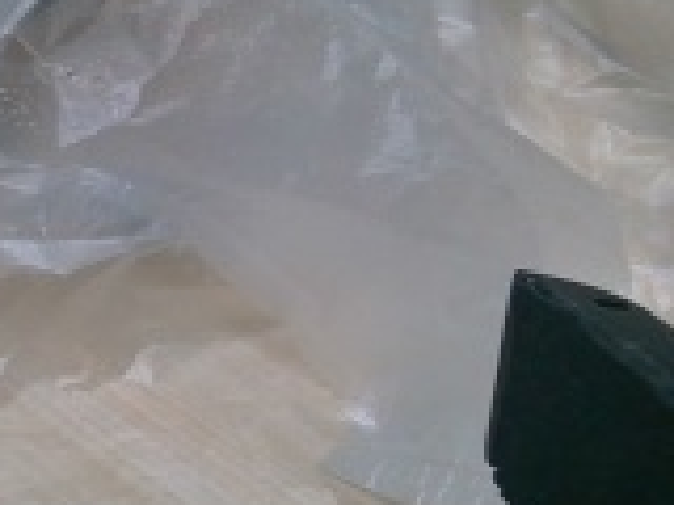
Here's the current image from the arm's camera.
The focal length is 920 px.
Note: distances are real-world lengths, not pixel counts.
Judging from the image, how far is the point at (398, 326) from the point at (625, 140)? Roughly is fine.
Answer:
About 9 centimeters.
So is the point at (625, 140) further from the camera than 40 centimeters, would you say?
Answer:
Nope
In three-dimensional space, how far apart are the point at (671, 288) and the point at (355, 431)? Roughly is fine.
Answer:
About 9 centimeters apart.
Please compute the straight-line distance between the point at (280, 469) and the point at (339, 305). Roughly is fine.
Answer:
My estimate is 4 centimeters.
